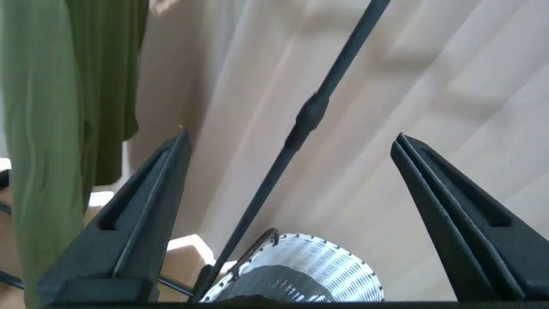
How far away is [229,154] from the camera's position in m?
0.805

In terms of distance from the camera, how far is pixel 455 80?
60.4 centimetres

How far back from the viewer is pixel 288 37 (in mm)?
584

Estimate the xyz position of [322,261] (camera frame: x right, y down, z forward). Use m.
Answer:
(0.131, 0.286, 0.745)

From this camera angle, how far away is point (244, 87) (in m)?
0.671

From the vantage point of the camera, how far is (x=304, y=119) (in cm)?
39.5

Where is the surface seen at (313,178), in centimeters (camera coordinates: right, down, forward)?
(11.6, 6.8, 80.2)

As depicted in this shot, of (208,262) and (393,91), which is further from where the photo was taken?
(208,262)

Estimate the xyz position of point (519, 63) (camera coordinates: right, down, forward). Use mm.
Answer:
(499, -183, 562)

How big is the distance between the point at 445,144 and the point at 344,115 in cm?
25.2

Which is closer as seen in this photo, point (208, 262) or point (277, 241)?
point (277, 241)

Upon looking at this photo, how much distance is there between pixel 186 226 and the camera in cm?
104.2

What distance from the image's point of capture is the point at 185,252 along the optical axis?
98.7 centimetres

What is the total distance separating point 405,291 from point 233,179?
701 mm

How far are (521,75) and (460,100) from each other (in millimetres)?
113

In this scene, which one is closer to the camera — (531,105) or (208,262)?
(531,105)

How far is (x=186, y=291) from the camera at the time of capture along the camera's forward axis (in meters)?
0.898

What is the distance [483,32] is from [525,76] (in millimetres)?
134

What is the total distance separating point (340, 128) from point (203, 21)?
0.403 meters

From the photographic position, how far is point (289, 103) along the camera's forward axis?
67.9 cm

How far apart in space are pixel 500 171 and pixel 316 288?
55.0cm
